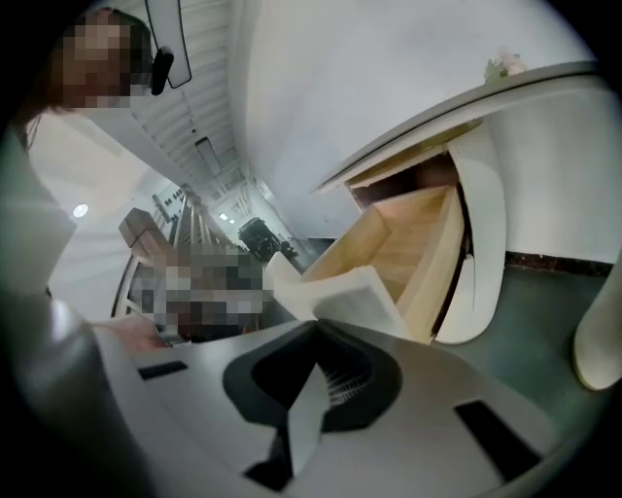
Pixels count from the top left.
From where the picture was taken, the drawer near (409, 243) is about 1.0 feet away.
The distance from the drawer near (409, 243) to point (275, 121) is 5.1 feet.
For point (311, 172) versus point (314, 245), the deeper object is point (314, 245).
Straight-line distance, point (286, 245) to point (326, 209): 5.8 feet.
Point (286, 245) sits 10.4 feet from the camera.
